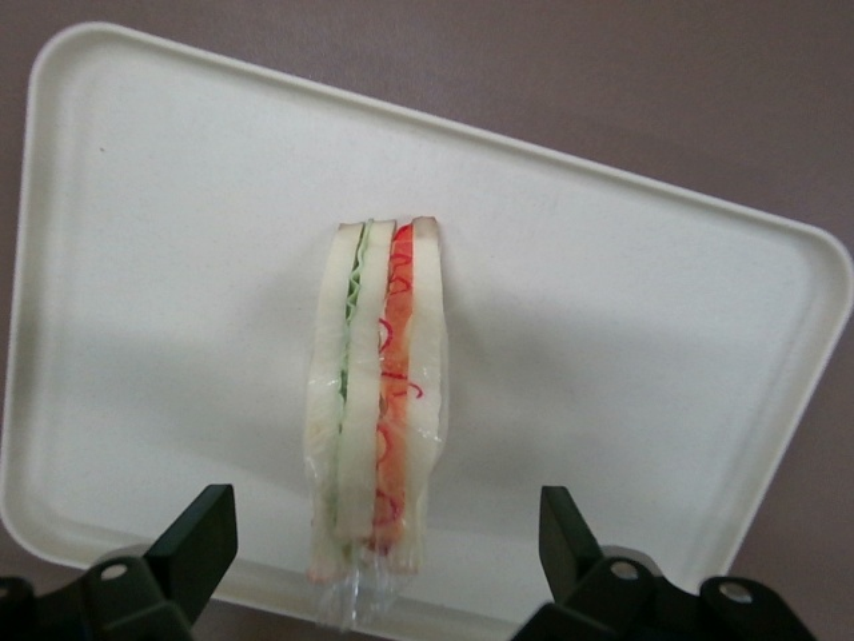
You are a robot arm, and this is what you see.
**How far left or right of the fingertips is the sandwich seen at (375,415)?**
left 0.007 meters

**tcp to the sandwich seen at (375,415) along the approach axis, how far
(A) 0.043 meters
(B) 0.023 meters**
B

